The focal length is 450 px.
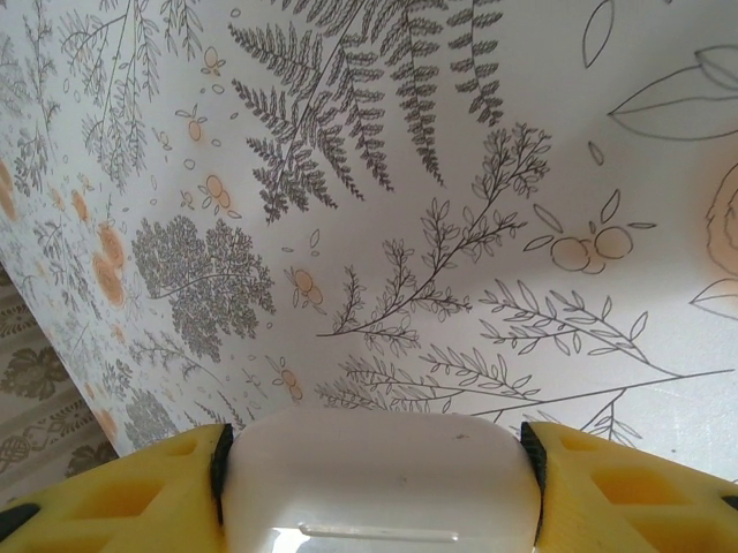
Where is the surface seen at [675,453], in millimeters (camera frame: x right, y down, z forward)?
(80, 47, 117)

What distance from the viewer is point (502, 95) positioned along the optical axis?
0.359ft

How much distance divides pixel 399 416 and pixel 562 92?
8.0 centimetres

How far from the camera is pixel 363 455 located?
77mm

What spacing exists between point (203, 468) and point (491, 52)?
10.8 centimetres

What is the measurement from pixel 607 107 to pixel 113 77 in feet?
0.718

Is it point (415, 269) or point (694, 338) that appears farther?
point (415, 269)

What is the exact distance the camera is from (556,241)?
0.378ft

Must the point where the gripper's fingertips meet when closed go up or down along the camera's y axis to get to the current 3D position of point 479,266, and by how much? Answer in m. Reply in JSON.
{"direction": "up", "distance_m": 0.038}

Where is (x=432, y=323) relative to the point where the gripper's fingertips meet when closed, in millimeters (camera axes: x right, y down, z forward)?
(19, -20, 58)

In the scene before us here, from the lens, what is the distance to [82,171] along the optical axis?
27.6 centimetres

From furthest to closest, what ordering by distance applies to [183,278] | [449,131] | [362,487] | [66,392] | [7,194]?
[66,392] > [7,194] > [183,278] > [449,131] > [362,487]

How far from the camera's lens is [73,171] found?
28.5 cm

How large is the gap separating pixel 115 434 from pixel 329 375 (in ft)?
1.359

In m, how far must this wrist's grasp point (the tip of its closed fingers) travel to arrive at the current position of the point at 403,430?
0.015

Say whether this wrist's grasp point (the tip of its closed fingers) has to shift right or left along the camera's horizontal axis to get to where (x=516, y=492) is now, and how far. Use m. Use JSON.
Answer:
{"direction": "right", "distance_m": 0.023}

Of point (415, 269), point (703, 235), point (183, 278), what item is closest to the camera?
point (703, 235)

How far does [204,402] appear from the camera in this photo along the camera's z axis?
0.299 m

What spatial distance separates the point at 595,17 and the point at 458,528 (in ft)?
0.336

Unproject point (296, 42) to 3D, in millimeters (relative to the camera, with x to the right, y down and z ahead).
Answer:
(-24, -74, 141)

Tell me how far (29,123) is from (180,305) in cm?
17.3

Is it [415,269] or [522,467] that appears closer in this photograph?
[522,467]

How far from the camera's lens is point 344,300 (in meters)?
0.173

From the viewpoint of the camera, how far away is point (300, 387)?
217 mm

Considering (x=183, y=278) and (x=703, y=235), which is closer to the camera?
(x=703, y=235)

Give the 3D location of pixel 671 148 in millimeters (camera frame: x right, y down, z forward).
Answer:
(62, -27, 93)

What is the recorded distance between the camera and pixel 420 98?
0.123 metres
